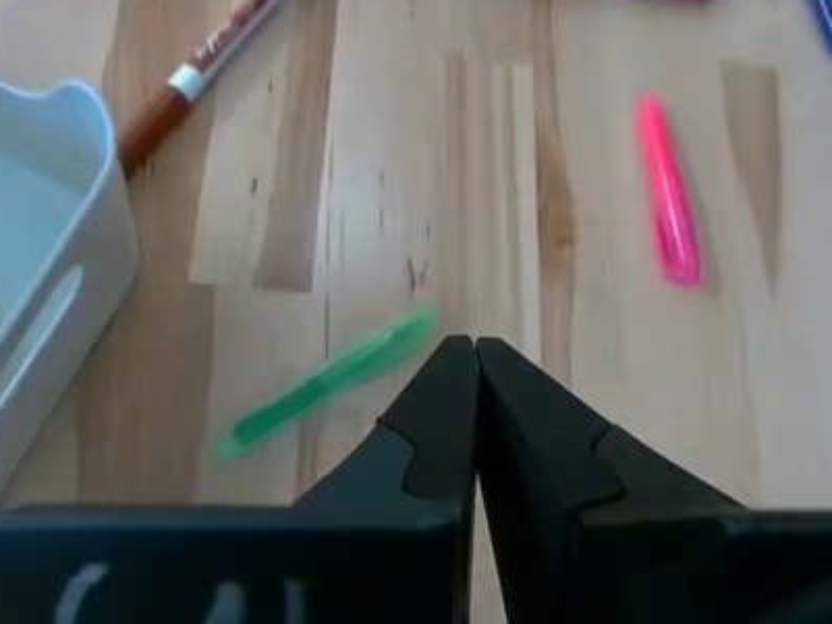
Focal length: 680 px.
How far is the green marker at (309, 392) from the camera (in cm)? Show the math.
Actual size ≈ 8.8 cm
Opposite edges: (213, 447), (435, 320)
Size in the image = √((435 - 213)² + (447 - 320)²) = 256 px
Distance from the camera = focal length · actual size / size in the image = 680 · 8.8 / 256 = 23.4 cm
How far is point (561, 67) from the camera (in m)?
0.301
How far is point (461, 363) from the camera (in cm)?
9.3
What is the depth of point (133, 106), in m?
0.258
